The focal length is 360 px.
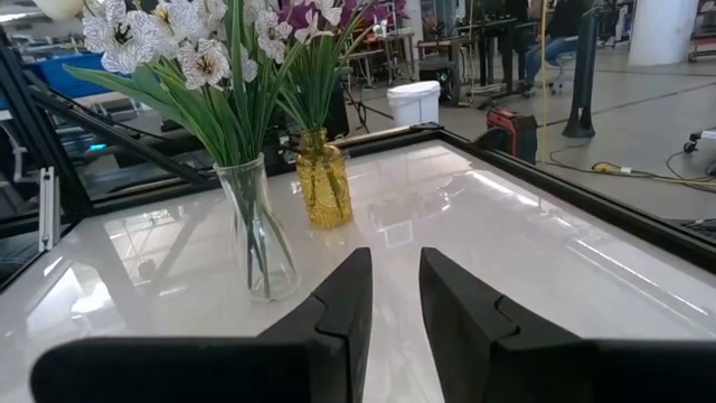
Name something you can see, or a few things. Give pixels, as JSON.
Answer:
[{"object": "clear vase", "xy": [260, 228]}]

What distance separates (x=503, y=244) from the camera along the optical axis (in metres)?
0.39

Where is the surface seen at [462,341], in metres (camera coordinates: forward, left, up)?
(0.076, -0.021, -0.029)

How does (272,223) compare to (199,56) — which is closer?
(199,56)

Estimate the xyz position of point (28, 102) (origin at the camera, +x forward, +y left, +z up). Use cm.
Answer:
(57.3, 53.8, 16.1)

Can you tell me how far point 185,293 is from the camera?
0.38 meters

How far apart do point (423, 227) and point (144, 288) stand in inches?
12.69

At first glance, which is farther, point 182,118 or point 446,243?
point 446,243

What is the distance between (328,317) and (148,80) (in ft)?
0.93

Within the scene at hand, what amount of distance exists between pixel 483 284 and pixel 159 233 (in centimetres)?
53.0

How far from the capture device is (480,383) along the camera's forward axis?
68 mm

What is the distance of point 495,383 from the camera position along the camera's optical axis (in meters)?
0.06

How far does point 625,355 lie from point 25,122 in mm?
804

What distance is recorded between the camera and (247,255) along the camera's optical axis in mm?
354

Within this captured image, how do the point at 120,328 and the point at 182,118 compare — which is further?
the point at 120,328

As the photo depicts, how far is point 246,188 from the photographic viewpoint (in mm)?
331

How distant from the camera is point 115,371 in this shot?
3.3 cm

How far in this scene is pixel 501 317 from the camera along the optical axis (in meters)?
0.06
